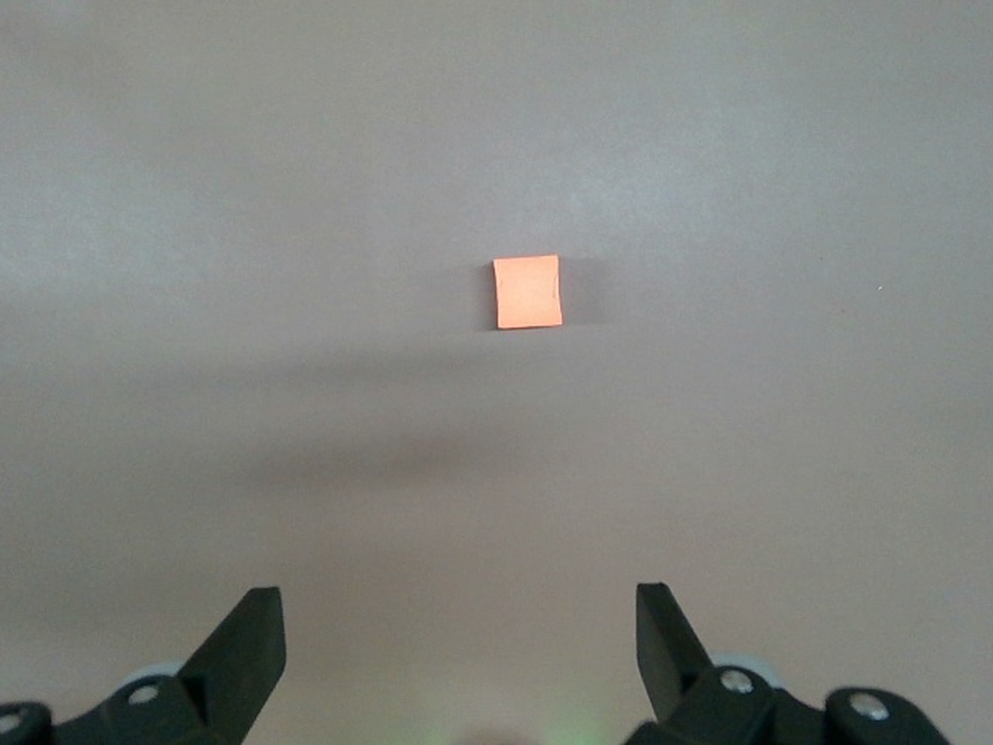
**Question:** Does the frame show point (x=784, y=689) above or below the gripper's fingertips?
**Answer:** below

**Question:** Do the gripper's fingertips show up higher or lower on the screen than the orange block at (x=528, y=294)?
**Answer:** lower

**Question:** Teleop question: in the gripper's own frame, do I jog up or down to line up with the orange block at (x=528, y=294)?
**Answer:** up

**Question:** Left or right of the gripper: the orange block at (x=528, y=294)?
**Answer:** right

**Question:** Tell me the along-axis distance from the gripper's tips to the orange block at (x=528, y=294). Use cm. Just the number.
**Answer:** 40.3

